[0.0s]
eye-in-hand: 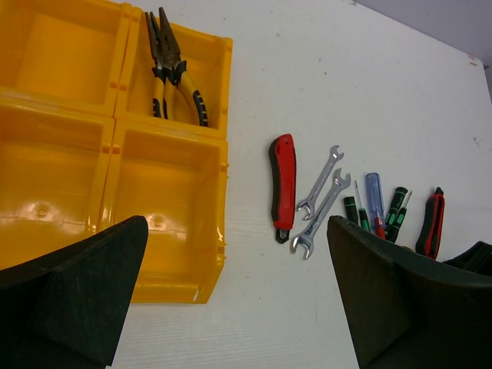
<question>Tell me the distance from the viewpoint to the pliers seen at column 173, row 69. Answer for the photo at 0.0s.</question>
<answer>36.1 cm</answer>
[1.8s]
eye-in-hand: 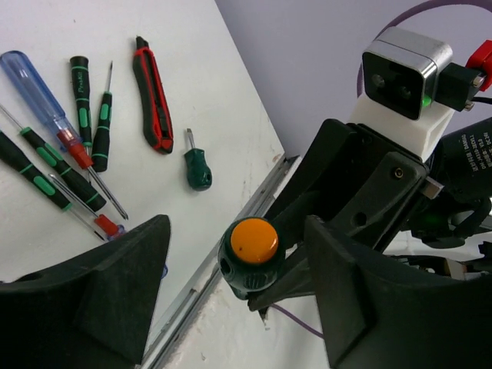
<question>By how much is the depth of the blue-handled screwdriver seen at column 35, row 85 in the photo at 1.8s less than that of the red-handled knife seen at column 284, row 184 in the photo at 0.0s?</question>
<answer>15.1 cm</answer>
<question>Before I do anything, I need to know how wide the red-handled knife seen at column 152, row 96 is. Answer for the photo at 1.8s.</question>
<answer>3.2 cm</answer>
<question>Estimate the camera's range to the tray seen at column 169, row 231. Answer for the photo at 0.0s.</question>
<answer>36.2 cm</answer>
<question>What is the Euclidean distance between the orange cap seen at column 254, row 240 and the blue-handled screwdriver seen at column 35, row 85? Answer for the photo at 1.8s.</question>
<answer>27.1 cm</answer>
